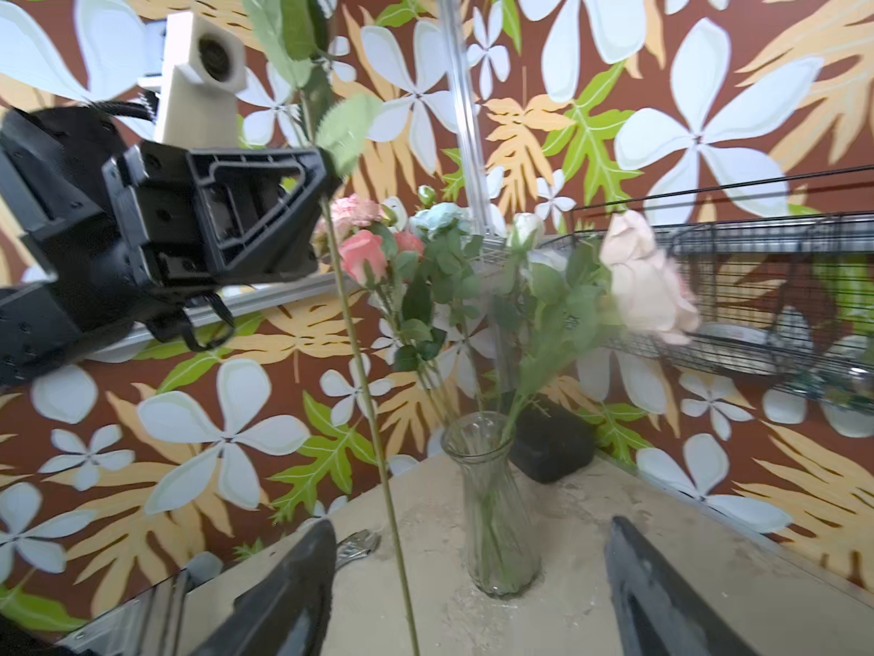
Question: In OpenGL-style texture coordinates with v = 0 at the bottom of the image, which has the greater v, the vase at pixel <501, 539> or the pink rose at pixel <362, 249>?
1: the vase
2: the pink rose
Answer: 2

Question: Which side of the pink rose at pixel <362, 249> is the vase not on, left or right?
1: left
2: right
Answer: 1

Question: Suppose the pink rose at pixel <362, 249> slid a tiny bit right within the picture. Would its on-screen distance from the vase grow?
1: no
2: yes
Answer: 1

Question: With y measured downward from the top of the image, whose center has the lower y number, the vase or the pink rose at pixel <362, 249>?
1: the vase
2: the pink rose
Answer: 2

